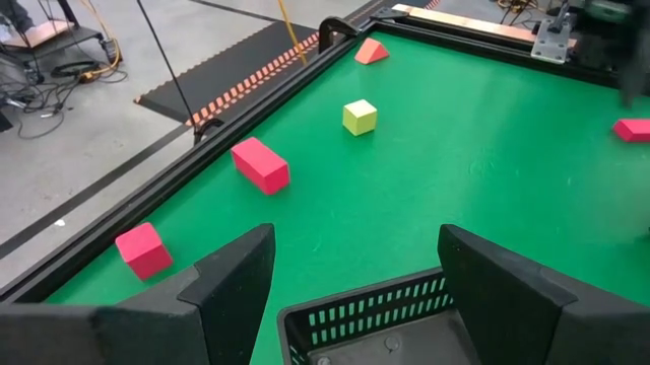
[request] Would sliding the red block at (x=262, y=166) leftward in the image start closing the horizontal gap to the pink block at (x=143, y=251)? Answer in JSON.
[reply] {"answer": "yes"}
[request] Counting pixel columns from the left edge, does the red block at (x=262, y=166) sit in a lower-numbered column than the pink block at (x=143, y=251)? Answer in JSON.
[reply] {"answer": "no"}
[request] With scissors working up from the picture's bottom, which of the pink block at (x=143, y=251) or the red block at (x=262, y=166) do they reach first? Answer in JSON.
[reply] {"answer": "the pink block"}
